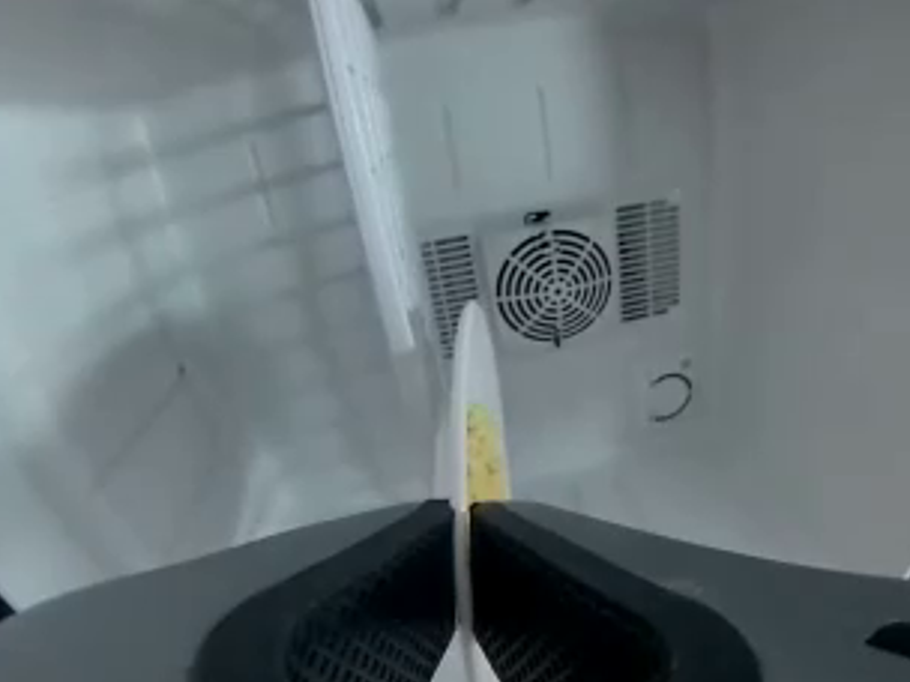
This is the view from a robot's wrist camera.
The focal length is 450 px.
1. From this photo, how wide is the fan vent seen at [552, 279] in cm? Tell me briefly.
Measured across, the fan vent seen at [552, 279] comes to 8.2 cm.
2. Estimate how far from the lens the fan vent seen at [552, 279] is. Answer in cm. Tell me briefly.
The distance between the lens and the fan vent seen at [552, 279] is 29.9 cm.
